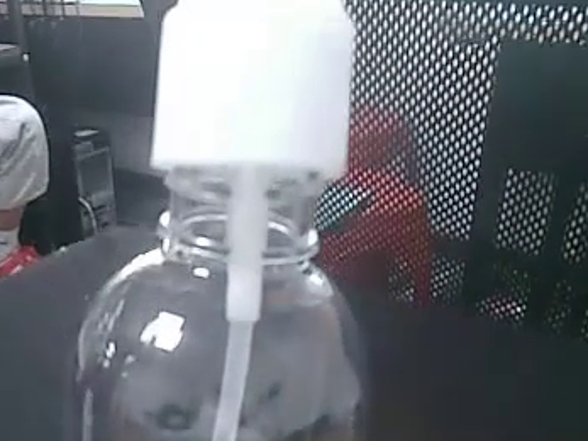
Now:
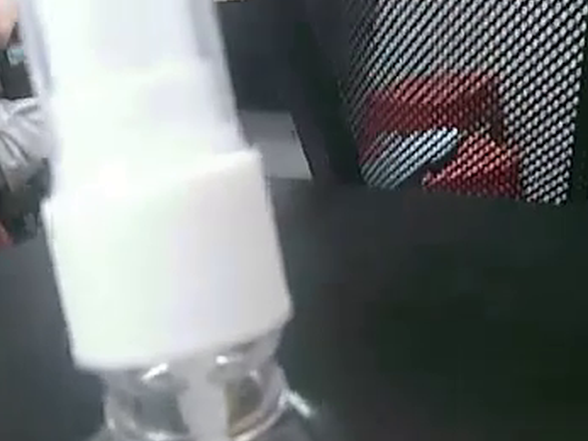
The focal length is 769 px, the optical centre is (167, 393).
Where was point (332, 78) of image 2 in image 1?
hidden
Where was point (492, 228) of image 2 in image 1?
[366, 316]
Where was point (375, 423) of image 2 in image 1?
out of view
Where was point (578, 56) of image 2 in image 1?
[484, 98]
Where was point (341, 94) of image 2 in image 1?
hidden
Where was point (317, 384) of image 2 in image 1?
out of view
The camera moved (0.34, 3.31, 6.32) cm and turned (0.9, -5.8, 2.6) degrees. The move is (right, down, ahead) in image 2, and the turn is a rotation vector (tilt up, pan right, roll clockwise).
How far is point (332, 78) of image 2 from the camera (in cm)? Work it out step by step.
In image 1: hidden, so can't triangulate
Depth by eye ≈ 44.2 cm
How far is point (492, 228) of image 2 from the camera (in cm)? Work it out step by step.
In image 1: (366, 316)
Lens distortion: small
With the camera's turn undone = (366, 316) rotated by (-0.9, 5.8, -2.6) degrees = (448, 315)
Disparity in y = 315 − 228 = 87 px
Pixels from centre = 315 − 393 = -78 px
Depth = (focal length × move down − pixels from centre × move ahead) / disparity = (769 × 3.31 − (-78) × 6.32) / 87 = (2545.39 − (-492.96)) / 87 = 3038.35 / 87 = 34.9 cm
